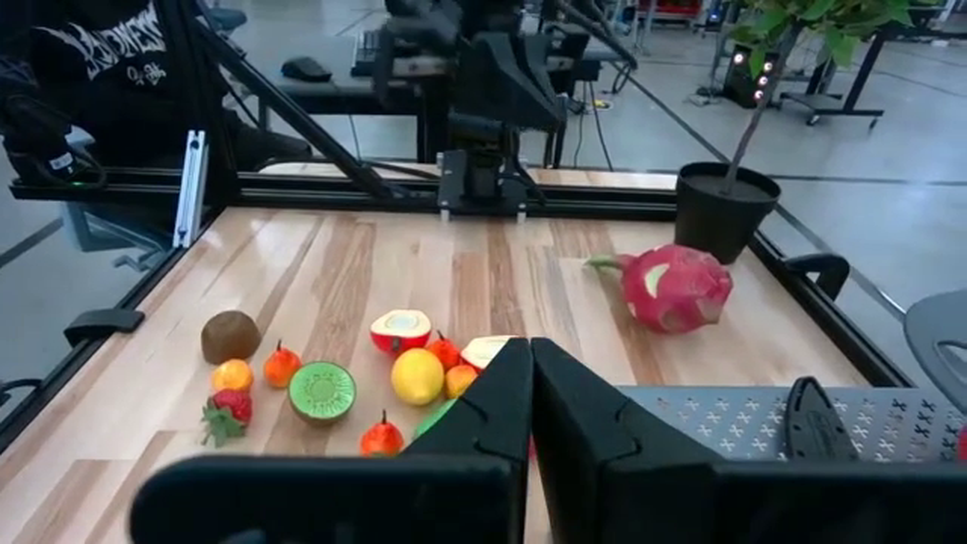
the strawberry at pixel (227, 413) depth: 14.2 inches.
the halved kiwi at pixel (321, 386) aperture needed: 1.8 inches.
